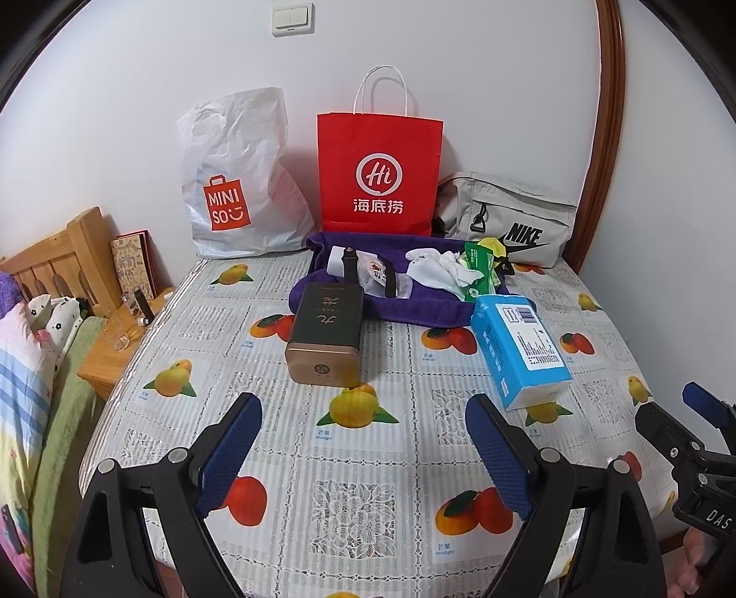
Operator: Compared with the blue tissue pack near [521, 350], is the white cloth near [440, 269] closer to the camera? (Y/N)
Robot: N.
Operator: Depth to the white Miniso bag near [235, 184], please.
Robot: About 41.2 cm.
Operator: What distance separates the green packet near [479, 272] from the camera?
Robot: About 42.8 cm.
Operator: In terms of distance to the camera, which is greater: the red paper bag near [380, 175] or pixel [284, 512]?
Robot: The red paper bag near [380, 175].
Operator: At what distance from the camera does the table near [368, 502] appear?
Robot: About 21.6 cm.
